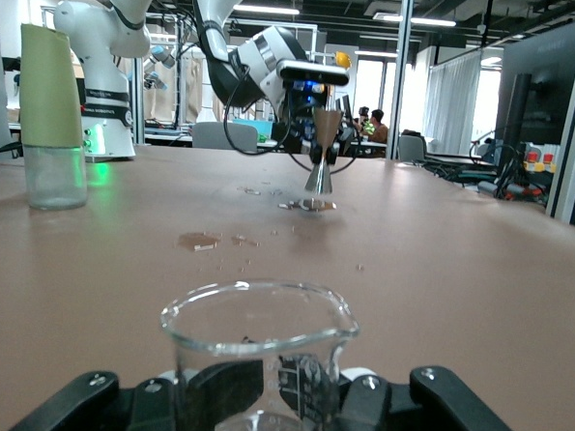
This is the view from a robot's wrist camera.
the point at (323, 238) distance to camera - 18 in
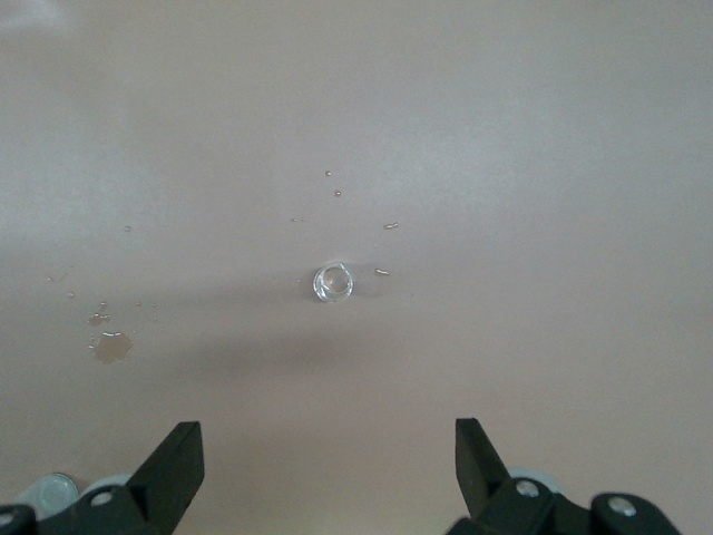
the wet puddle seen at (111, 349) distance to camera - 25 in
